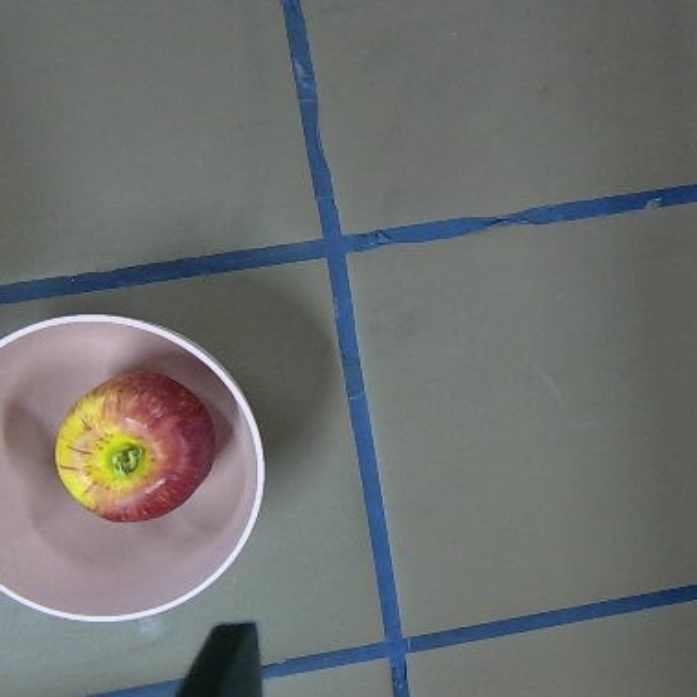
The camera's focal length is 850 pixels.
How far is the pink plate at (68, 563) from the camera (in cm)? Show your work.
True span ≈ 14.7 cm
Edges: (84, 618), (109, 317)
Apparent span = √((109 − 84)² + (618 − 317)²) = 302 px
Distance = focal length × true span / apparent span = 850 × 14.7 / 302 = 41.4 cm
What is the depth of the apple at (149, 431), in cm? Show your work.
True span ≈ 7.2 cm
Edges: (79, 502), (190, 392)
Apparent span = √((190 − 79)² + (502 − 392)²) = 156 px
Distance = focal length × true span / apparent span = 850 × 7.2 / 156 = 39.2 cm
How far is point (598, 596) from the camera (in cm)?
50.8
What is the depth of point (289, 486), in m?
0.475
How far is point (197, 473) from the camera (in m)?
0.414
